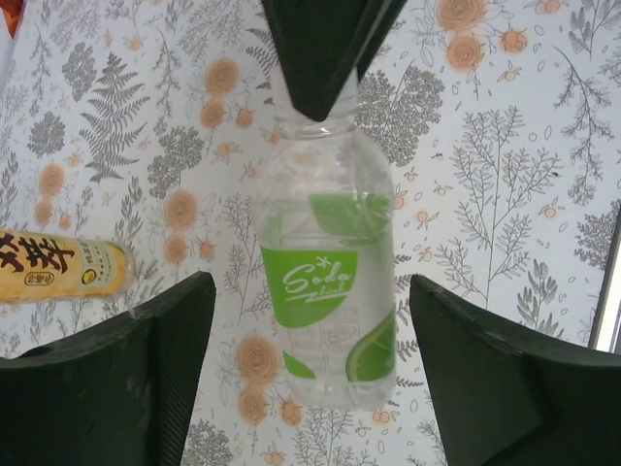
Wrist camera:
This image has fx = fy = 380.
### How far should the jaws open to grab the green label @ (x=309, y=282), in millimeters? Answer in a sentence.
From the image, the width of the green label @ (x=309, y=282) is estimated at 35 millimeters.

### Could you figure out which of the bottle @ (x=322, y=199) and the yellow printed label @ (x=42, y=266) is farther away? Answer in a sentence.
Between the bottle @ (x=322, y=199) and the yellow printed label @ (x=42, y=266), the more distant from the lens is the yellow printed label.

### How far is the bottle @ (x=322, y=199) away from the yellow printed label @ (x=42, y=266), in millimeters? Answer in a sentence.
Taking depth into account, the bottle @ (x=322, y=199) and the yellow printed label @ (x=42, y=266) are 283 millimeters apart.

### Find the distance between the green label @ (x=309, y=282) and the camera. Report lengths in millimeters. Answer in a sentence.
The camera is separated from the green label @ (x=309, y=282) by 150 millimeters.

